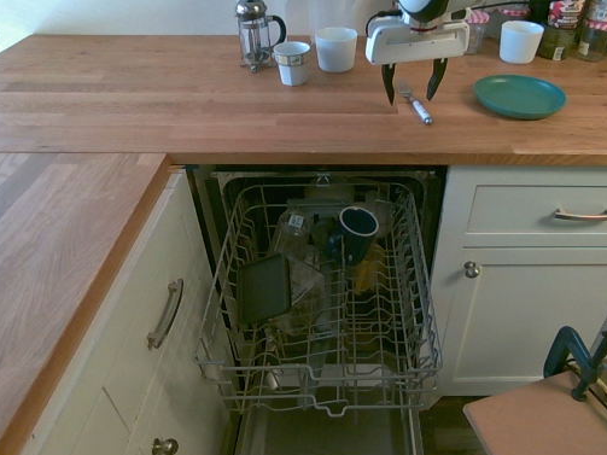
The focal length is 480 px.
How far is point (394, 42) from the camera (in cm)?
88.6
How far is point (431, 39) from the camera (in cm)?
89.9
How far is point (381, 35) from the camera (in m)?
0.868
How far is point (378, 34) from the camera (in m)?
0.865
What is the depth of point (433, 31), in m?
0.887
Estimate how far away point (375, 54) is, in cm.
89.1
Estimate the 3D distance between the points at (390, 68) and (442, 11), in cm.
22.1
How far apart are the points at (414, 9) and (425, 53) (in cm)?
20.7
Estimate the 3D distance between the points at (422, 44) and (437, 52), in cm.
3.8
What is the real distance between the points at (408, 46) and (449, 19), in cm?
8.6
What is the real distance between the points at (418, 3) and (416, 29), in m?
0.168
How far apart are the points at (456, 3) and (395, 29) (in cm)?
16.6
